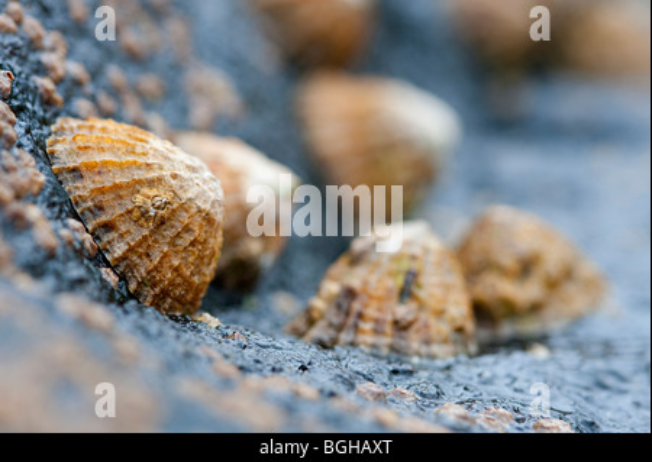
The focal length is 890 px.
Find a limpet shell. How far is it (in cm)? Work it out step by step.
Pixel: (142, 207)
Edge pixels: (74, 119), (206, 288)
Size in pixels = √((206 − 74)² + (288 − 119)²) = 214 px
Real size ≈ 3.5 cm
Distance from the camera = focal length × real size ÷ size in pixels = 890 × 3.5 ÷ 214 = 14.6 cm
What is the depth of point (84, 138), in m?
0.147
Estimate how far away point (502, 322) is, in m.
0.193
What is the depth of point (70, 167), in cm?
14.2
